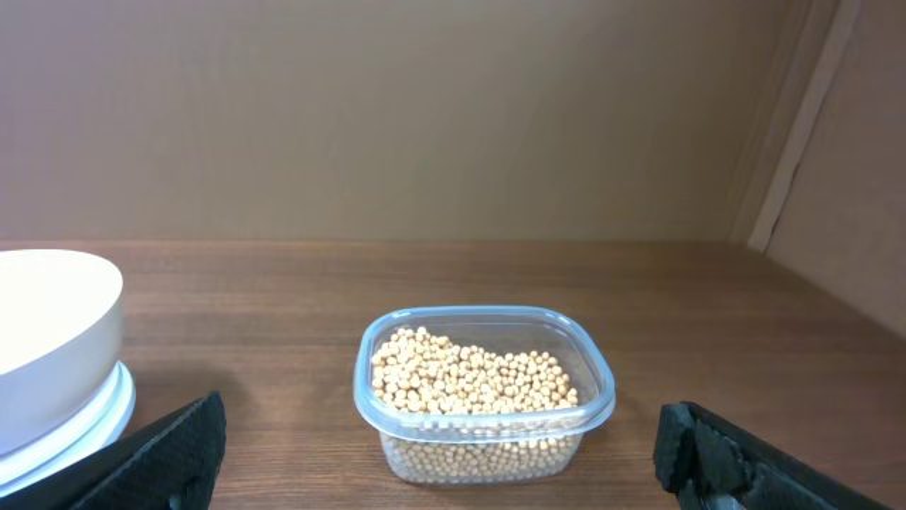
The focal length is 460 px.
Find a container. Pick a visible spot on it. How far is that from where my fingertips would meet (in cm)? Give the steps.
Where the fingertips would meet: at (447, 423), depth ~ 9.5 cm
Container: at (445, 448), depth ~ 26.3 cm
Forward = object depth - fingertip depth = 26.3 - 9.5 = 16.8 cm
Right of the fingertips ~ -0.2 cm
Down from the fingertips ~ 7.6 cm
Distance = sqrt(forward**2 + right**2 + down**2) = sqrt(16.8**2 + (-0.2)**2 + 7.6**2) = 18.4 cm
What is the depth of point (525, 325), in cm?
35.2
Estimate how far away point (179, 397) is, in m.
0.352
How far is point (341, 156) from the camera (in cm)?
58.1
